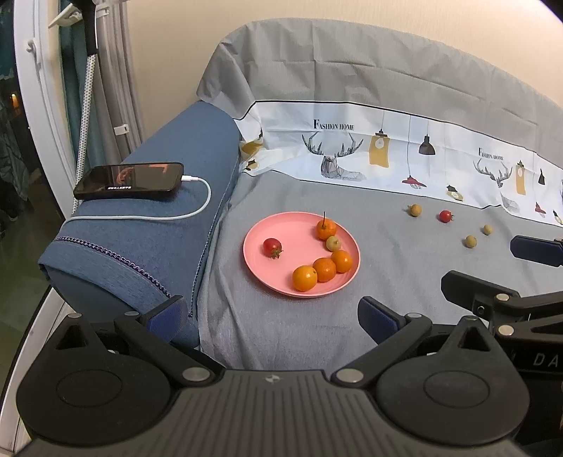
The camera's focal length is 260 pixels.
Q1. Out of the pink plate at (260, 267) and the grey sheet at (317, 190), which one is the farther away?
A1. The farther one is the grey sheet.

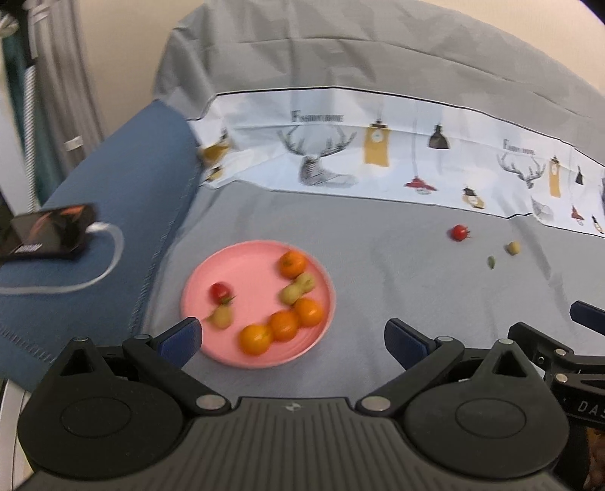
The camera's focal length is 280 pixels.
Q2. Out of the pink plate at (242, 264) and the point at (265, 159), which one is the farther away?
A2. The farther one is the point at (265, 159).

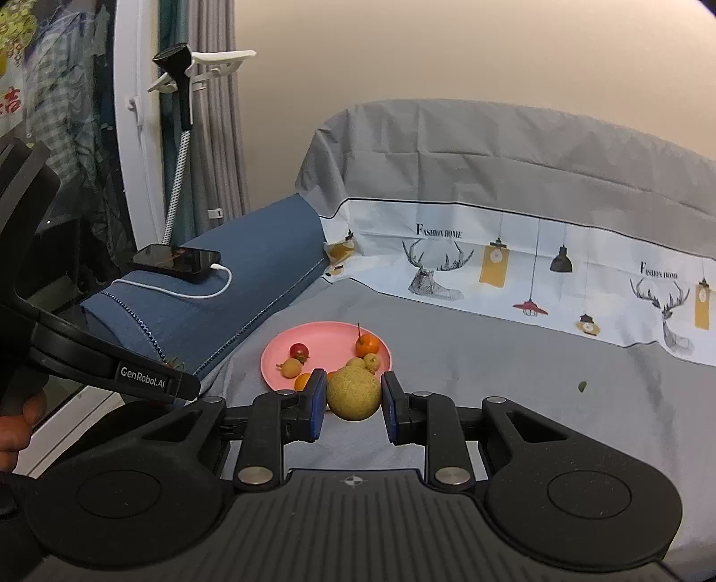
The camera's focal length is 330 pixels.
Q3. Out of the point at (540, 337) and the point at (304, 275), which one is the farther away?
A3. The farther one is the point at (304, 275).

